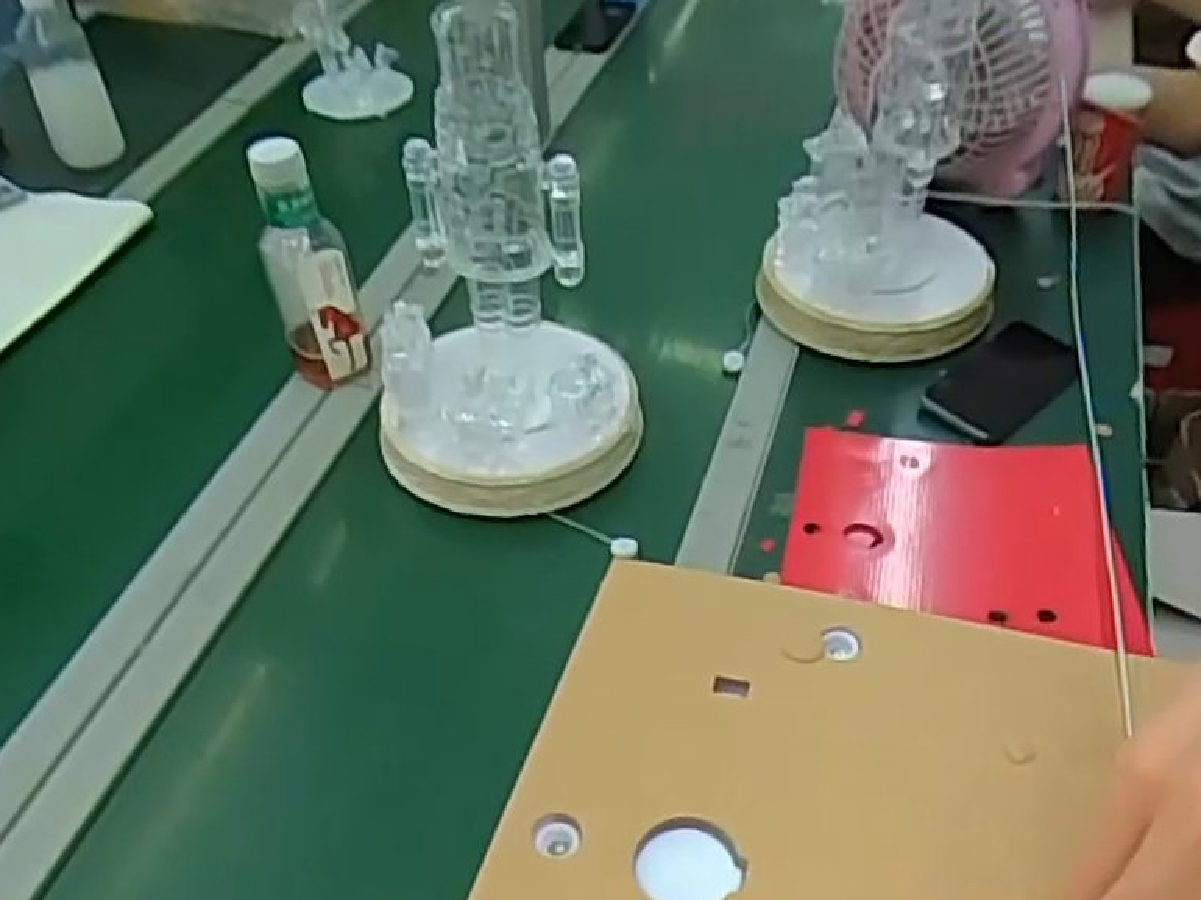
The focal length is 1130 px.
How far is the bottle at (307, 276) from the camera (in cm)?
96.0
